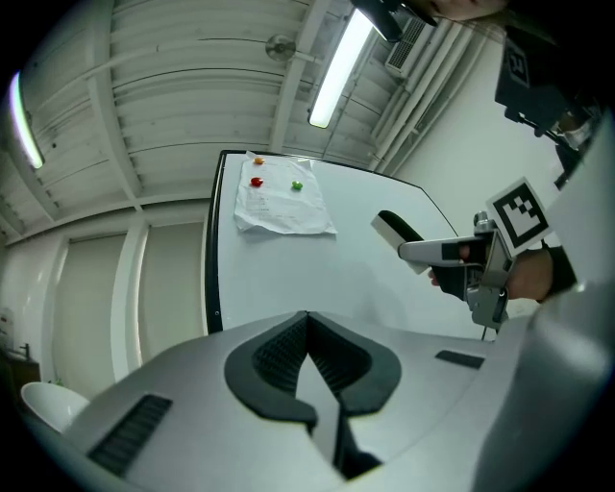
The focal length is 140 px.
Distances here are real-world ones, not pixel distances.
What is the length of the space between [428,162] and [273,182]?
205.7cm

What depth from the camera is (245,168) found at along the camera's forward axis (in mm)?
348

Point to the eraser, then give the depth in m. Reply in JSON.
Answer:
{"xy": [393, 228], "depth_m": 0.197}

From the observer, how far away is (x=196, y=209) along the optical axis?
4.631 feet

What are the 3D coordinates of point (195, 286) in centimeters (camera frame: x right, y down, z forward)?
(-107.4, 40.7, 116.4)

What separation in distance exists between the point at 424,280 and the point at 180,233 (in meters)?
2.09

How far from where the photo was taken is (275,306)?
0.658 feet

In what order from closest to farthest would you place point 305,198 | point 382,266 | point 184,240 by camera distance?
point 382,266, point 305,198, point 184,240

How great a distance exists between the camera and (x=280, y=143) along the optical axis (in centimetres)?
125.6

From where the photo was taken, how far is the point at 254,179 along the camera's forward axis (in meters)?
0.32

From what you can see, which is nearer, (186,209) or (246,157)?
(246,157)

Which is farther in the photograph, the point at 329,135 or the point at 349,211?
the point at 329,135

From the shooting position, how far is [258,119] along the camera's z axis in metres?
1.13

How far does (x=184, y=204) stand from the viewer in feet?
4.52

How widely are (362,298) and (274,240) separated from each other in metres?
0.20

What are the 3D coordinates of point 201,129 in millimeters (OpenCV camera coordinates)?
(-1025, -1116, 991)

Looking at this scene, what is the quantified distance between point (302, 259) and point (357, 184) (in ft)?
1.26

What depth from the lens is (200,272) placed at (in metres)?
1.25
